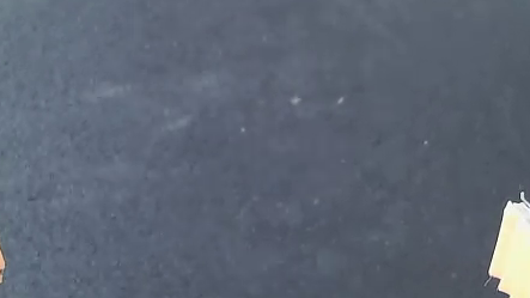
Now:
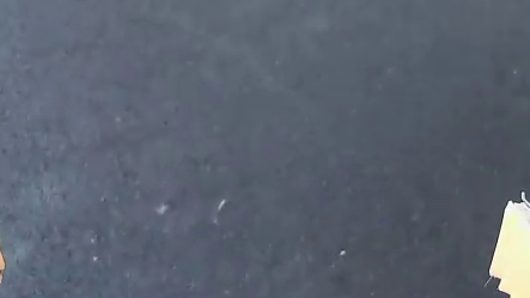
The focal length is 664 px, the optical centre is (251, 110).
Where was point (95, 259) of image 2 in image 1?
[242, 132]
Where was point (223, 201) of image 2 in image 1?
[341, 98]
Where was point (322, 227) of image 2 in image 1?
[411, 124]
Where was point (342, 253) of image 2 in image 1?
[425, 143]
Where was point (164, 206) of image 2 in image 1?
[297, 98]
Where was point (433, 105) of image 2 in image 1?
[490, 54]
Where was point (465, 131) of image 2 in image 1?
[513, 73]
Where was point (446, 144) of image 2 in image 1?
[499, 80]
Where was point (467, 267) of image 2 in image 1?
[513, 164]
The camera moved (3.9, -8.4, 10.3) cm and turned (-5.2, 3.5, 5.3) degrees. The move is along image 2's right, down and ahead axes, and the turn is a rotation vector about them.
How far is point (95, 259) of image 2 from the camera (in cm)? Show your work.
Same point in image 1: (242, 132)
Lens distortion: too large to triangulate
Depth ~ 27.1 cm
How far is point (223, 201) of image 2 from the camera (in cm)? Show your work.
Same point in image 1: (341, 98)
Lens distortion: small
With the camera's turn undone = (341, 98) rotated by (5.2, -3.5, -5.3) degrees = (296, 31)
Shift in y = 31 - 201 = -170 px
Pixels from centre = 31 - 110 = -79 px
Depth = (focal length * move down - pixels from centre * move ahead) / shift = (664 * (-8.4) - (-79) * 10.3) / (-170) = (-5577.6 - (-813.7)) / (-170) = -4763.9 / (-170) = 28.0 cm
